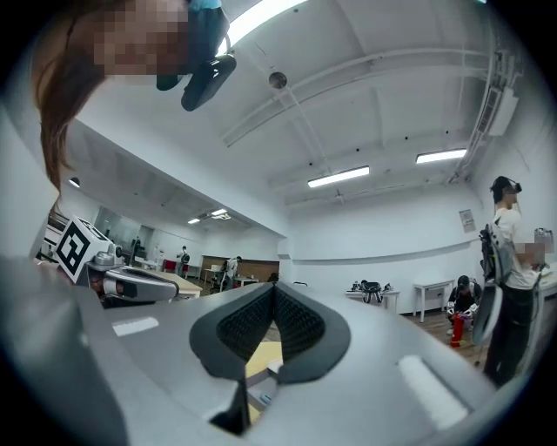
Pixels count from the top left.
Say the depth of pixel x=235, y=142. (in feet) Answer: 6.9ft
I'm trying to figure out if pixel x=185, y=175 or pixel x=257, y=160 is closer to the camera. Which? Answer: Pixel x=185, y=175
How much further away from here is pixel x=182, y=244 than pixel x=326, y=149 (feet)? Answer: 9.2ft
